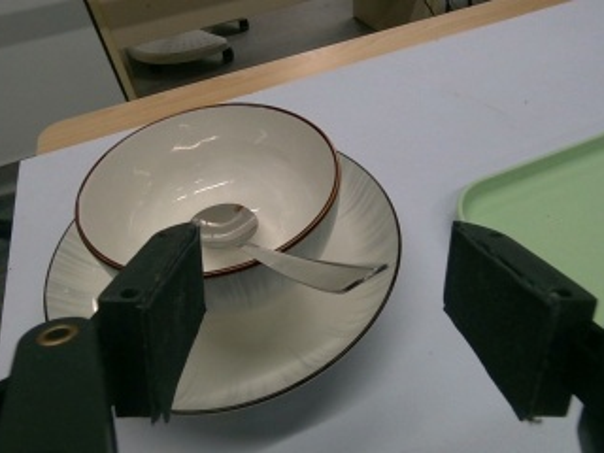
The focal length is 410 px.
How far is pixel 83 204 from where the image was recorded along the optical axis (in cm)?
17.0

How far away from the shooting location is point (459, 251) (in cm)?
9.6

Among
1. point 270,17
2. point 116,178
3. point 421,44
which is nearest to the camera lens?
point 116,178

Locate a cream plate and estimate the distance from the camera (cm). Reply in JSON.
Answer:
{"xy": [299, 331], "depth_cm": 19.2}

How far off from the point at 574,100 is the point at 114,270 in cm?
34.6

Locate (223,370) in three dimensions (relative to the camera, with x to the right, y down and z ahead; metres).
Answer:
(-0.035, 0.064, 0.180)

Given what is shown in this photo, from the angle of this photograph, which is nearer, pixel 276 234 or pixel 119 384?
pixel 119 384

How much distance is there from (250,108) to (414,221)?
115 millimetres

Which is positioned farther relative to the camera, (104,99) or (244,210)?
(104,99)

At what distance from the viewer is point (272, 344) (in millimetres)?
189

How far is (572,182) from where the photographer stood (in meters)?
0.257

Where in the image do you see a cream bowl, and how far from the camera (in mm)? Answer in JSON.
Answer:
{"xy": [261, 159], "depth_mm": 212}

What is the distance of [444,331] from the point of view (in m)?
0.195

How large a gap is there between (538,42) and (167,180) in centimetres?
37.8

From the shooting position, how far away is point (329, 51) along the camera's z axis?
45.0cm

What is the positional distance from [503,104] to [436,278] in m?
0.184

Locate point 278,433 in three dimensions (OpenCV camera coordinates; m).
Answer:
(-0.010, 0.085, 0.168)

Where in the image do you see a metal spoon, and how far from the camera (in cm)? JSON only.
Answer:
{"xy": [280, 257], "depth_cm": 14.2}

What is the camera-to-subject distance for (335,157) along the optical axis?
0.583 ft

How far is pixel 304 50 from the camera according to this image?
1.673 metres
